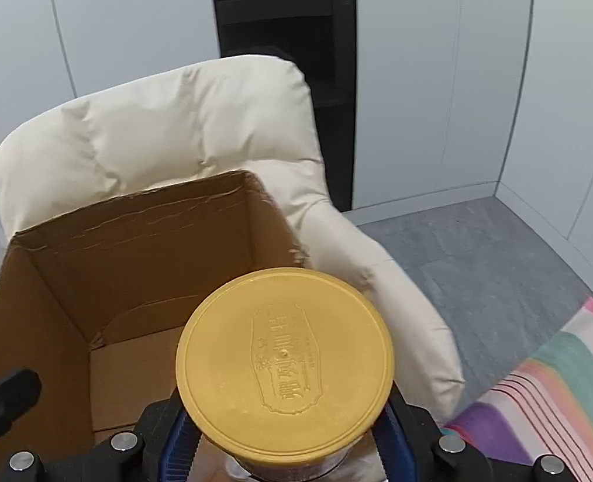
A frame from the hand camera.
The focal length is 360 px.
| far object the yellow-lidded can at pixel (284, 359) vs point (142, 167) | point (142, 167) |
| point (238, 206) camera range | 39.1 cm |
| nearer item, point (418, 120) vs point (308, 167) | point (308, 167) |
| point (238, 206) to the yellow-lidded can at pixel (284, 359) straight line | 31.9 cm |
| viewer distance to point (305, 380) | 8.1 cm |
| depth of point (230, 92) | 49.7 cm |
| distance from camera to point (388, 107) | 104.0 cm |
